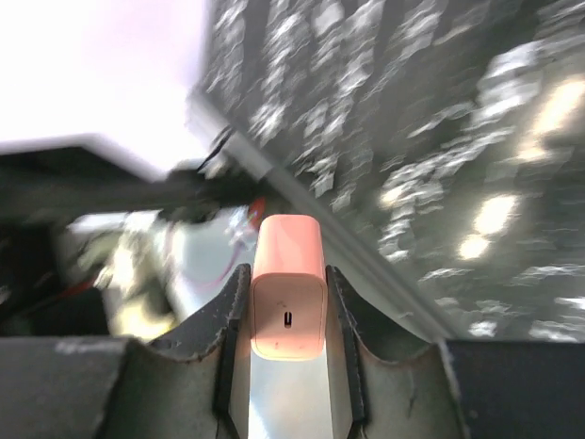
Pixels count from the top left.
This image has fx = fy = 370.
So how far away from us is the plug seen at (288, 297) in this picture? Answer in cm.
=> roughly 12.1 centimetres
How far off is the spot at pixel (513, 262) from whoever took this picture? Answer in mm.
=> roughly 272 millimetres
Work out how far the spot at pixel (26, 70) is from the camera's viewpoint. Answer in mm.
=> roughly 592 millimetres
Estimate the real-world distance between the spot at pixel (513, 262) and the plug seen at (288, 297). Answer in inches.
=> roughly 8.9 inches
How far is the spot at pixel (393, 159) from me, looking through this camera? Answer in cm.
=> roughly 35.2 centimetres
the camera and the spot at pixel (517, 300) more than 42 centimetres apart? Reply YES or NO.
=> NO
